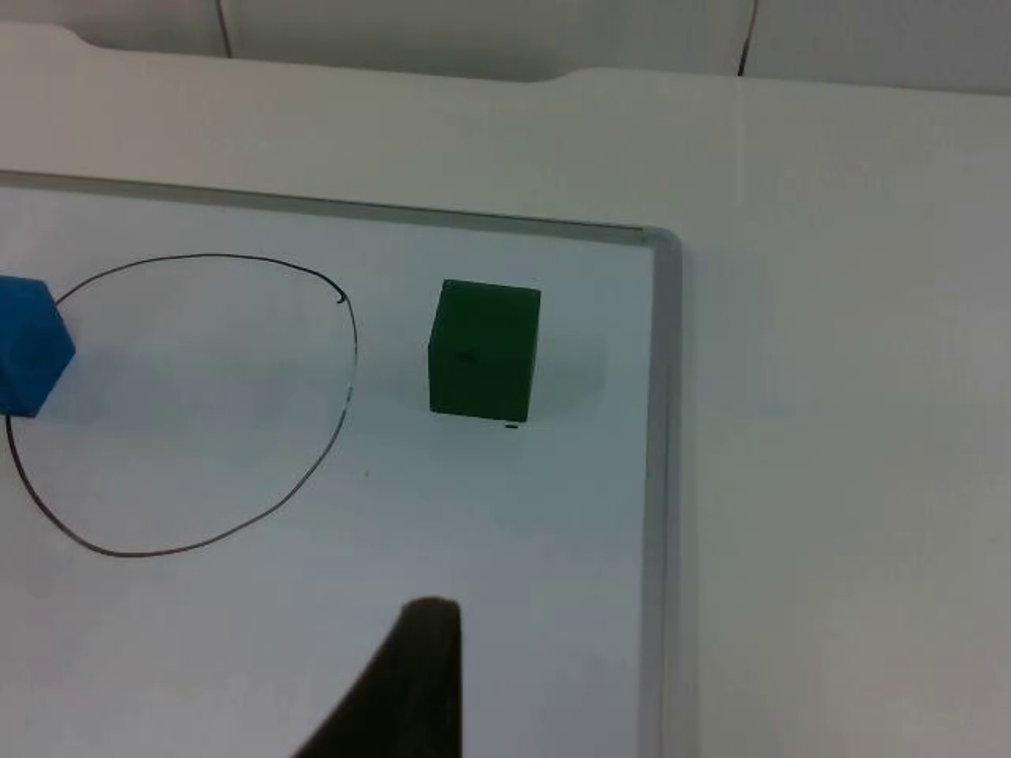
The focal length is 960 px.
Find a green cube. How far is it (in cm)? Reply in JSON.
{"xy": [482, 346], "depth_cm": 44.7}
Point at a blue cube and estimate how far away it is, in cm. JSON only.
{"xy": [37, 346], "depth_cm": 47.0}
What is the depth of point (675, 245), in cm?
57.3
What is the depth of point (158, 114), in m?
0.668
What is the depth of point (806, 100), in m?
0.681
